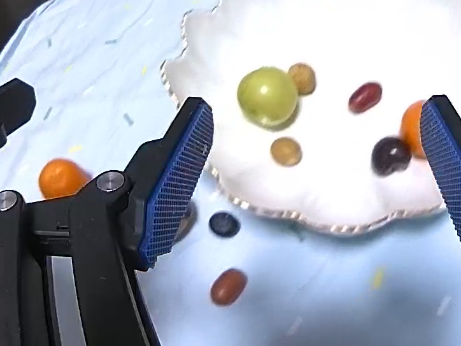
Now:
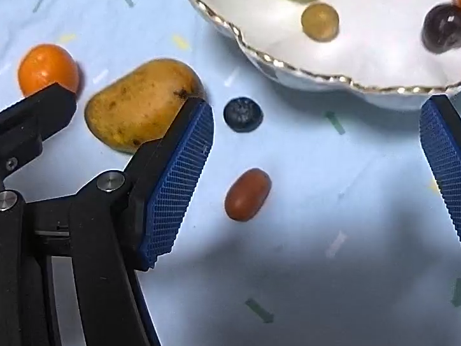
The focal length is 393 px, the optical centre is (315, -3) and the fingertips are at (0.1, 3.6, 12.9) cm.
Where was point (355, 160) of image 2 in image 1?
[312, 263]
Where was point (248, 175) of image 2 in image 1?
[229, 273]
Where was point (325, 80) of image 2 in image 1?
[280, 215]
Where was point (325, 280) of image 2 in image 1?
out of view
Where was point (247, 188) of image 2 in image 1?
[227, 282]
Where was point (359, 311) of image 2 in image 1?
out of view
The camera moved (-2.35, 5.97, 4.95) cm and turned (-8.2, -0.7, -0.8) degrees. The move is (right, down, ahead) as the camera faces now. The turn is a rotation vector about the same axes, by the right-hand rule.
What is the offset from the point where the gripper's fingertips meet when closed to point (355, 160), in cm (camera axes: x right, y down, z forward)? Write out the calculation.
Match in image 1: (312, 263)
Lens distortion: too large to triangulate
Estimated depth: about 19.5 cm
Right of the camera: about 2.1 cm
Down from the camera: about 8.7 cm
From the fingertips = (right, down, depth) - fingertips = (2.1, 8.7, 19.5) - (0.1, 3.6, 12.9) = (2.0, 5.1, 6.6) cm
Between the fingers? no
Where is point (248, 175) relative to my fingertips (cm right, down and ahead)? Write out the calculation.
Match in image 1: (229, 273)
Lens distortion: too large to triangulate
Estimated depth: about 18.1 cm
Right of the camera: about -3.4 cm
Down from the camera: about 8.9 cm
From the fingertips = (right, down, depth) - fingertips = (-3.4, 8.9, 18.1) - (0.1, 3.6, 12.9) = (-3.5, 5.3, 5.2) cm
Between the fingers? no
